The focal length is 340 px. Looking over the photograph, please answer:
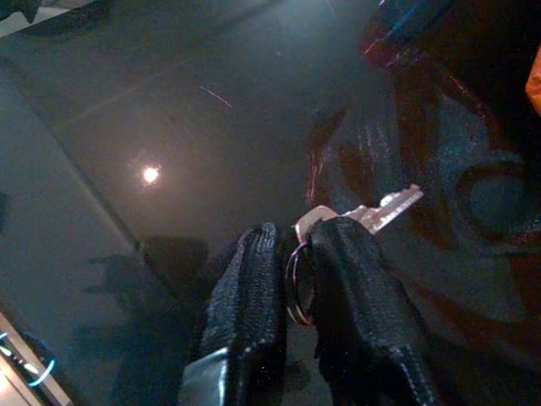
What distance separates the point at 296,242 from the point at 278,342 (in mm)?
43

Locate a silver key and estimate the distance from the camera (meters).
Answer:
(372,213), 0.135 meters

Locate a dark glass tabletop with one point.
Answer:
[168, 101]

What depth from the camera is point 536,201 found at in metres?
0.158

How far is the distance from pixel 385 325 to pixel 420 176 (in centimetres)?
10.7

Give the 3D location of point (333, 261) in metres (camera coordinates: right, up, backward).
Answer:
(0.014, -0.014, -0.075)

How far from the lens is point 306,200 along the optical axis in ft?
0.426

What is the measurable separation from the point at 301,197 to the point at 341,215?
0.016 metres

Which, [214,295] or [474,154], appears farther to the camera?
[474,154]

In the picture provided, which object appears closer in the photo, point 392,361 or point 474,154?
point 392,361

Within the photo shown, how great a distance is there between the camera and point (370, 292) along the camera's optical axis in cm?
6.6

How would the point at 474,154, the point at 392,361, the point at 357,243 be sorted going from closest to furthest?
1. the point at 392,361
2. the point at 357,243
3. the point at 474,154

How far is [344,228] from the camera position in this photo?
0.272ft

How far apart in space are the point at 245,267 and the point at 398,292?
0.032 m

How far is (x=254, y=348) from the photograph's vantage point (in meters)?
0.059

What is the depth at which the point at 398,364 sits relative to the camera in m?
0.055

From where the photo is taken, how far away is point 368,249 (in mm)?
77

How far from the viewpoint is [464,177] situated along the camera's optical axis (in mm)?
157

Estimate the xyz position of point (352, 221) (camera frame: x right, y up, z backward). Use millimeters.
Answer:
(21, -6, -87)
